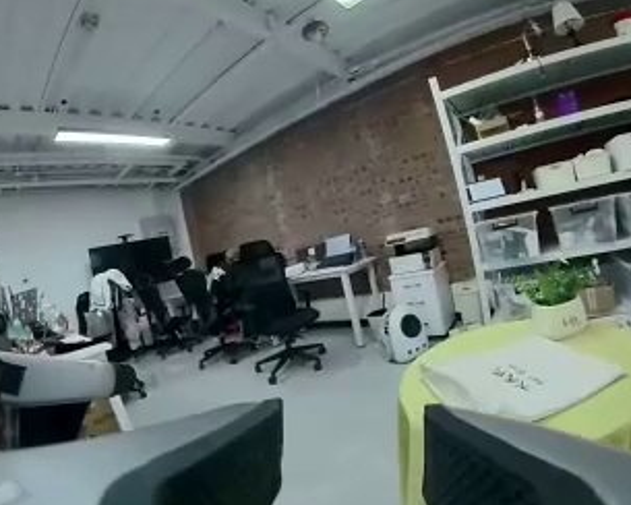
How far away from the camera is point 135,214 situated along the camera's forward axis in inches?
185.84

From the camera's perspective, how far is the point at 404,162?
286.9 cm

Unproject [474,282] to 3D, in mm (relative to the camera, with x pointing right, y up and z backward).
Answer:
(1355, -259, -2457)

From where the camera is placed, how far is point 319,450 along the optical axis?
55.23 inches

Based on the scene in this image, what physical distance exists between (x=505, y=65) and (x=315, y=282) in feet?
9.714

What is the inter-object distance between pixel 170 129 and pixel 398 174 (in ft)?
9.062

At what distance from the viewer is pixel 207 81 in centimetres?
291.0

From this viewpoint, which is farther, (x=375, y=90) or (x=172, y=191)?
(x=172, y=191)

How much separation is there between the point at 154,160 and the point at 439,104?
3.828 m

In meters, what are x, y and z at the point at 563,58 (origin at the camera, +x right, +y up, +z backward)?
(1.550, 1.248, -1.439)

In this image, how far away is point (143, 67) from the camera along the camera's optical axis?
2.412 m

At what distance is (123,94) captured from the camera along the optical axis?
8.871ft

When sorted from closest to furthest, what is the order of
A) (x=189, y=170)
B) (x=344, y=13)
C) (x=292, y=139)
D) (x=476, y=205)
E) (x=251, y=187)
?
(x=476, y=205)
(x=344, y=13)
(x=292, y=139)
(x=251, y=187)
(x=189, y=170)

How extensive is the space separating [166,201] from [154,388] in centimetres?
337.8

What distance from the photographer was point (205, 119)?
3.705 metres

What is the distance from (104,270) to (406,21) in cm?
474.4

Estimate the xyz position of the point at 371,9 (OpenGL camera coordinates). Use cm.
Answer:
(43.7, 208.9, -225.5)

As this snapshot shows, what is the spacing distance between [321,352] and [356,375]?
0.639m

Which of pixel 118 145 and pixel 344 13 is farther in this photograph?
pixel 118 145

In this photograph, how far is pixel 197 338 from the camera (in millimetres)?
4264

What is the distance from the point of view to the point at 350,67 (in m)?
3.004

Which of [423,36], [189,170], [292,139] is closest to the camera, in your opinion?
[423,36]

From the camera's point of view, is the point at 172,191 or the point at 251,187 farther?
the point at 172,191
